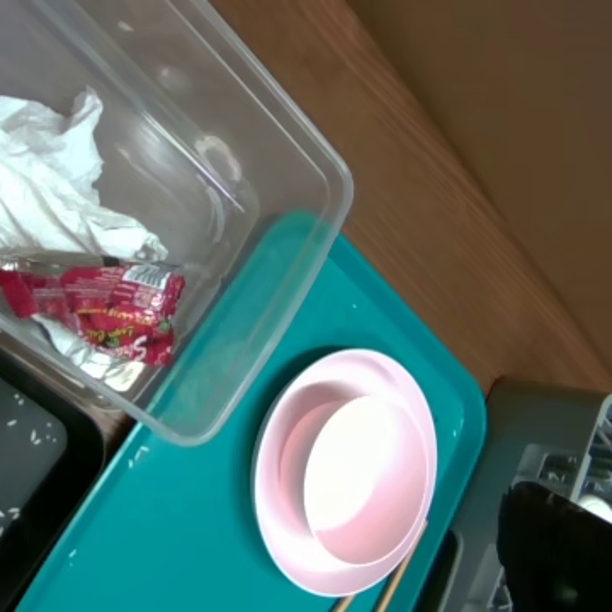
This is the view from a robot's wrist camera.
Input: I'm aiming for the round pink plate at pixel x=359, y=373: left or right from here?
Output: Right
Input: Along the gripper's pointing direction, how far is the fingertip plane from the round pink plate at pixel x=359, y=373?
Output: 30cm
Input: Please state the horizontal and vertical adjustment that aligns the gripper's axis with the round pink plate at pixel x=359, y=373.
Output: Right 9cm, down 17cm
